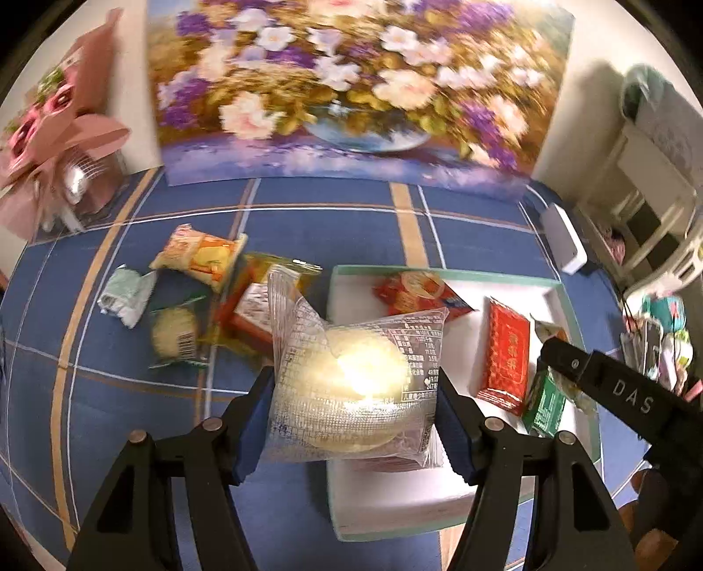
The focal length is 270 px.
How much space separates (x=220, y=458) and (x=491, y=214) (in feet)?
1.413

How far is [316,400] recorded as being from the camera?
0.096m

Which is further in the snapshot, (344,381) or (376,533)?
(376,533)

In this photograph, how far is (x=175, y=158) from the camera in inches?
11.76

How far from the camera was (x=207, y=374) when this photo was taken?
213 millimetres

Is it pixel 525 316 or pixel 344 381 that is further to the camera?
pixel 525 316

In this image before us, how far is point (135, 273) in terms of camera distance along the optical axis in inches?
8.80

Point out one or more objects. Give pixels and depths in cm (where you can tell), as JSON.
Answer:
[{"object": "blue checked bench", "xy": [334, 198], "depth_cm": 33.6}, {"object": "clear-wrapped round pastry", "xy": [356, 387]}]

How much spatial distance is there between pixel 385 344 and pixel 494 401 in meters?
0.178

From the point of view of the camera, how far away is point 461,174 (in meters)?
0.351

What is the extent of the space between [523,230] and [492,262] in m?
0.121

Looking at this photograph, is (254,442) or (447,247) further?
(447,247)

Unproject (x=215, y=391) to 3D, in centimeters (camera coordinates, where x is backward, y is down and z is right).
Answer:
(-20.6, 7.9, -11.9)

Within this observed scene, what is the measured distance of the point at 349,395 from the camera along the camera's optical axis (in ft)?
0.317

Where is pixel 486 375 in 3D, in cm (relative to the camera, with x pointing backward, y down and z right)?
(-22.3, 6.9, 12.8)

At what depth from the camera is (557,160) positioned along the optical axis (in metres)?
0.396

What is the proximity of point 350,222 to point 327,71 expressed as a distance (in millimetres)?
202

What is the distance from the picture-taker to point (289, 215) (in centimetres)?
31.4
